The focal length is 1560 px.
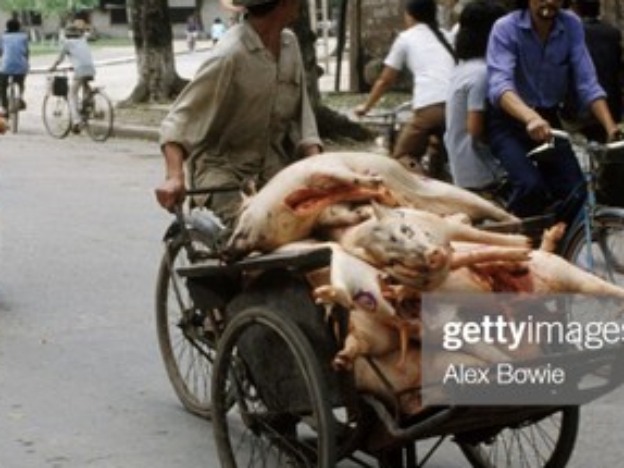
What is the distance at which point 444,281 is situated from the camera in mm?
4406

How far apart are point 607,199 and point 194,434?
266cm

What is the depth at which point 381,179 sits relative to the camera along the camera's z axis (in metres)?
4.83

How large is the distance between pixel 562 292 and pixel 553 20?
2.97 metres

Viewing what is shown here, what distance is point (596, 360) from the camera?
456cm

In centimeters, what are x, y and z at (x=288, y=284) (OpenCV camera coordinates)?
(-7, 15, 469)

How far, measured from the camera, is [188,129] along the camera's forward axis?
19.3 feet

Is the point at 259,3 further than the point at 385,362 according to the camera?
Yes

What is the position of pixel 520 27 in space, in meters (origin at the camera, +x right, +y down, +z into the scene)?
(0.97, -0.96, 7.25)

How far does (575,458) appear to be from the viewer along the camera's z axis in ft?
18.7

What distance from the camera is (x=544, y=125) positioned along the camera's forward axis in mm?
6778

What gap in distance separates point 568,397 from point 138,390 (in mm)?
2673

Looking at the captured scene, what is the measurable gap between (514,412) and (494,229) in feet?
2.12

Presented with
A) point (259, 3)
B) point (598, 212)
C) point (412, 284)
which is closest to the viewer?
point (412, 284)

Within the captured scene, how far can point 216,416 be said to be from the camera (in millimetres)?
5015

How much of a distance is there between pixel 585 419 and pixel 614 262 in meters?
0.87

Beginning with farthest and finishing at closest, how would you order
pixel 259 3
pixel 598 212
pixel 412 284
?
pixel 598 212 → pixel 259 3 → pixel 412 284

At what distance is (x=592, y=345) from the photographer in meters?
4.56

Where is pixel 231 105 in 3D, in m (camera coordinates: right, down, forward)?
(-0.31, -0.49, 5.92)

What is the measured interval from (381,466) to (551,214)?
2.41m

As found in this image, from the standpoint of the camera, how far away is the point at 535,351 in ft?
14.7

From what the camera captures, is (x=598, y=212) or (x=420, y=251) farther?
(x=598, y=212)
